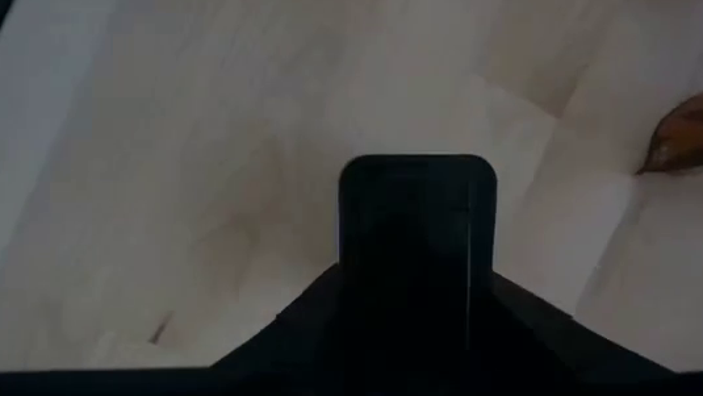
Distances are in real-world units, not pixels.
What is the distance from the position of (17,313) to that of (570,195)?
0.221 meters

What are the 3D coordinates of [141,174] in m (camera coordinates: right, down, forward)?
(-0.079, -0.009, 0.163)

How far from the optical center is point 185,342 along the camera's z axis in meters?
0.166

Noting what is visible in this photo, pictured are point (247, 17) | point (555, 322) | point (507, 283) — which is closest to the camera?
point (555, 322)

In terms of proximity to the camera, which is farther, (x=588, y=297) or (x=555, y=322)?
(x=588, y=297)

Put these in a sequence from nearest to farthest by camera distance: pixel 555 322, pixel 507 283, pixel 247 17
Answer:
pixel 555 322
pixel 507 283
pixel 247 17

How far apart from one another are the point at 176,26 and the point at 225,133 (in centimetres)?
4.2

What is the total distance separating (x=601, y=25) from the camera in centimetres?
16.9

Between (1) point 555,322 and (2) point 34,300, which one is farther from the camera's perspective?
(2) point 34,300

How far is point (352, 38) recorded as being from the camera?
6.48 inches

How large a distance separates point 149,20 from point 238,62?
3.5cm

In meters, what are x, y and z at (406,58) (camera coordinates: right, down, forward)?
(0.022, -0.054, 0.166)

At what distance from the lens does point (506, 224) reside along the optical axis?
0.171 meters

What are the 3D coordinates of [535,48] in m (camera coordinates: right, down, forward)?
(0.074, -0.060, 0.168)

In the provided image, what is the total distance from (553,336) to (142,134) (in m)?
0.153

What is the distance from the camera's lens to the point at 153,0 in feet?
0.526

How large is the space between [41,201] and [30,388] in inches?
6.09

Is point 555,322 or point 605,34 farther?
point 605,34

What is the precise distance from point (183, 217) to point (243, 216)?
23 millimetres

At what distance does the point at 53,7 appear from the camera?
159mm

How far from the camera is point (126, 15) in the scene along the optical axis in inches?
6.31

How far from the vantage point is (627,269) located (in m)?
0.174

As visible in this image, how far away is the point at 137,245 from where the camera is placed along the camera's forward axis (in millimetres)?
164
